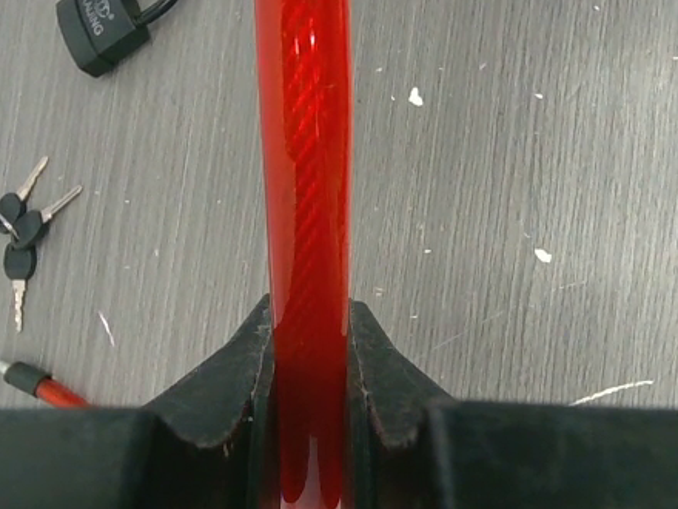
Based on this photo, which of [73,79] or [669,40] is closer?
[669,40]

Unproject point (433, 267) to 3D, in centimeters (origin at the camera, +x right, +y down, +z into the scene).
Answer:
(4.9, 0.7, 31.5)

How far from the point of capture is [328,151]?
0.268 ft

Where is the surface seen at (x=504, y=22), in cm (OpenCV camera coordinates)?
(8.5, -12.0, 31.1)

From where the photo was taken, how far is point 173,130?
1.250 feet

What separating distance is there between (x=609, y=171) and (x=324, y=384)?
0.24 m

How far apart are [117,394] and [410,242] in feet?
0.69

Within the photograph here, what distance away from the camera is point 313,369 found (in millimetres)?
98

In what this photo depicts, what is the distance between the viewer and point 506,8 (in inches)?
12.25

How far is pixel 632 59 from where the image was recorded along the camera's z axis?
0.945 feet

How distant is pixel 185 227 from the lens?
0.37m

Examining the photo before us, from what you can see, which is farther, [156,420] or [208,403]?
[208,403]

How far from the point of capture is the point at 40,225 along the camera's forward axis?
1.330 feet

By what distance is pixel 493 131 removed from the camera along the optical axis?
30.9 centimetres

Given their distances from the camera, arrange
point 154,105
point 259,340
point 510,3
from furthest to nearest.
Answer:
point 154,105 → point 510,3 → point 259,340

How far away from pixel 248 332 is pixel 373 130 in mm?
236

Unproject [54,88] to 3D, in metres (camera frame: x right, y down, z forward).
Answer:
(-0.204, -0.119, 0.421)

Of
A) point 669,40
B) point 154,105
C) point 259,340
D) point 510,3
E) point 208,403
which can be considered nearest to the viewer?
point 208,403

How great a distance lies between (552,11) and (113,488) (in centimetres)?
32.4

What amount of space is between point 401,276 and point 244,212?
103mm

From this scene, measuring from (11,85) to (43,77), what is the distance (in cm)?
3.3

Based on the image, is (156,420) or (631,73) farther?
(631,73)

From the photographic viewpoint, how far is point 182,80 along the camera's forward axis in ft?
1.25
